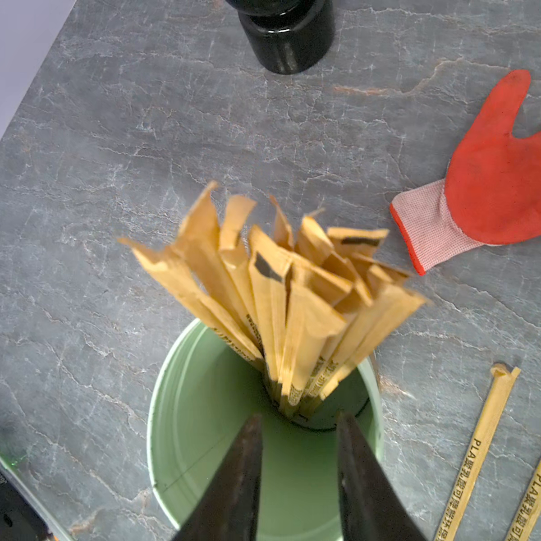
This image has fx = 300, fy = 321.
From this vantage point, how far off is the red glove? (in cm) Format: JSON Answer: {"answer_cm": 24.6}
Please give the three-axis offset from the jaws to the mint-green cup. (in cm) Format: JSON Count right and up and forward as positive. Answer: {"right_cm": -5.8, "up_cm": -5.7, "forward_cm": 3.7}
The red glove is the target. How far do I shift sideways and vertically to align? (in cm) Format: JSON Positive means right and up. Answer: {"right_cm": 18.0, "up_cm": 2.8}
